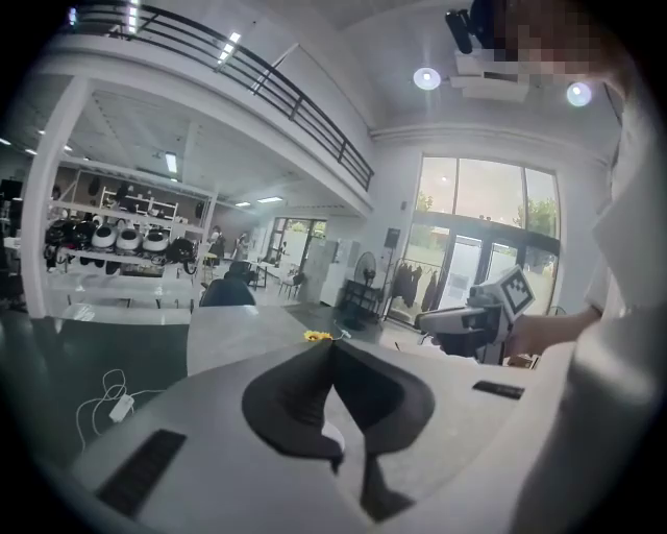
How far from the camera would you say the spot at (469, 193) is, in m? 2.74m
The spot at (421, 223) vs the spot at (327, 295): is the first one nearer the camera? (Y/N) Y
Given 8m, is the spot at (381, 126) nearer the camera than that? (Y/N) Y
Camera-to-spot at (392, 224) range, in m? 3.60m
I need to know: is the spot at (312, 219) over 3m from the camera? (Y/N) Y
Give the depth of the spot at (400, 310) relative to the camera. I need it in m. 3.24m
